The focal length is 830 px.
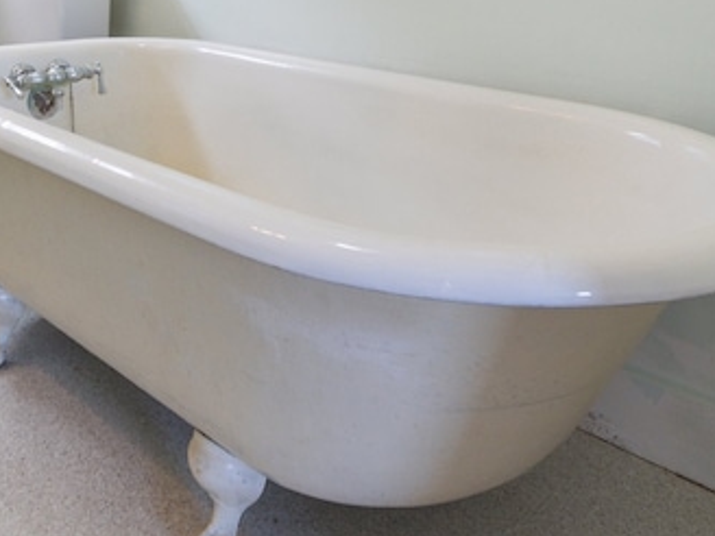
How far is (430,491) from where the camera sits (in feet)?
3.13

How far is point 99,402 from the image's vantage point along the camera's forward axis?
144cm

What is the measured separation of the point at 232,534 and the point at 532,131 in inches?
28.1

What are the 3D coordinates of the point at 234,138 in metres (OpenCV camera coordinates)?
(-0.26, -0.27, 1.68)

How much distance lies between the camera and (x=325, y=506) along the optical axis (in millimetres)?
1245

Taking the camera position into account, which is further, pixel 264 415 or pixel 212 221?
pixel 264 415

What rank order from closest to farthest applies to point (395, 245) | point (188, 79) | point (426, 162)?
point (395, 245)
point (426, 162)
point (188, 79)

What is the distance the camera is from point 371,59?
1.61 metres

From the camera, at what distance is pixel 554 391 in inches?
35.8

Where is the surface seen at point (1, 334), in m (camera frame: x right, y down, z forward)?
(-0.67, 0.13, 1.49)

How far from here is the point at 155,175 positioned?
0.84 m

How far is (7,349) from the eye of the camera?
1.53 meters

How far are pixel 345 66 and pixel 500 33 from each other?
0.93ft

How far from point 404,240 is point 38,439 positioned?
900 millimetres

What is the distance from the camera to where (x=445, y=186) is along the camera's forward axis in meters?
1.37

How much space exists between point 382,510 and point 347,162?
60cm

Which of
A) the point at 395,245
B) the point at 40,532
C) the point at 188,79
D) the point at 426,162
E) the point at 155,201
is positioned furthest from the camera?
the point at 188,79

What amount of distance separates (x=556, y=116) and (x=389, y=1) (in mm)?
478

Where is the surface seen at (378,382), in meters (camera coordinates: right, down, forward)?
(0.02, 0.11, 0.84)

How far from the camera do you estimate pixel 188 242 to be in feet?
2.94

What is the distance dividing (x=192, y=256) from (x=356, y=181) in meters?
0.64

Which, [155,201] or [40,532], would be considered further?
[40,532]

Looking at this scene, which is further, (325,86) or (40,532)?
(325,86)
